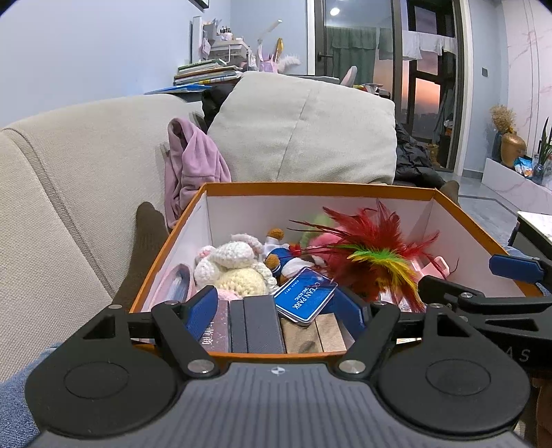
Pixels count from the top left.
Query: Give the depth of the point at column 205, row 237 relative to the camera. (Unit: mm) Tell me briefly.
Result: It's about 281 mm away.
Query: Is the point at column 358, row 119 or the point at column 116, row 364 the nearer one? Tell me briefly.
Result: That would be the point at column 116, row 364.
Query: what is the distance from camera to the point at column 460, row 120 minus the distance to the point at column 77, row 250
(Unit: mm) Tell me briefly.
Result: Looks like 1810 mm.
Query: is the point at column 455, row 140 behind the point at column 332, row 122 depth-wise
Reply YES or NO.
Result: YES.
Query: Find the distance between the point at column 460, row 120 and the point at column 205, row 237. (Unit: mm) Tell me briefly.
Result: Just about 2954 mm.
